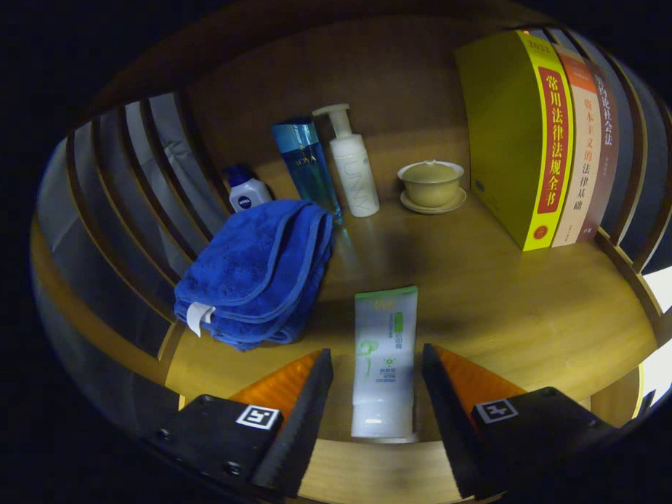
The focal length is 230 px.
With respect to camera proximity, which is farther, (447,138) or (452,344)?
(447,138)

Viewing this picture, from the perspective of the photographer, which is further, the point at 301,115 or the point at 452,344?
the point at 301,115

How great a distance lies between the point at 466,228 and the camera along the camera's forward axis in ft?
0.77

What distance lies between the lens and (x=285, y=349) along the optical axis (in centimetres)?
18.5

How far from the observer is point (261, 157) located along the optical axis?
1.075ft

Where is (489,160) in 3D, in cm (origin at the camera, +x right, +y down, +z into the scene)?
(17.2, -12.4, 20.8)

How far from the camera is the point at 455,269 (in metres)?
0.19

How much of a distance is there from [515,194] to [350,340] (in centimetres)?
21.9

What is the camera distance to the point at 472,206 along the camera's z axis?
264 millimetres

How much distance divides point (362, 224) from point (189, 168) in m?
0.30

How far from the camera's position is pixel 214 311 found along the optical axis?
183 millimetres

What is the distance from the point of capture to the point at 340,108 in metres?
0.23

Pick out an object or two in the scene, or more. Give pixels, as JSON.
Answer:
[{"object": "wooden countertop", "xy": [521, 309]}]

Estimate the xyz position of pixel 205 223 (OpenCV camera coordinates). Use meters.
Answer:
(-0.220, -0.053, 0.342)

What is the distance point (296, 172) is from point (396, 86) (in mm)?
187

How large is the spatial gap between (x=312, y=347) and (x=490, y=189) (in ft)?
0.91

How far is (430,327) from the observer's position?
0.515 ft

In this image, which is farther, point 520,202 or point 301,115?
point 301,115
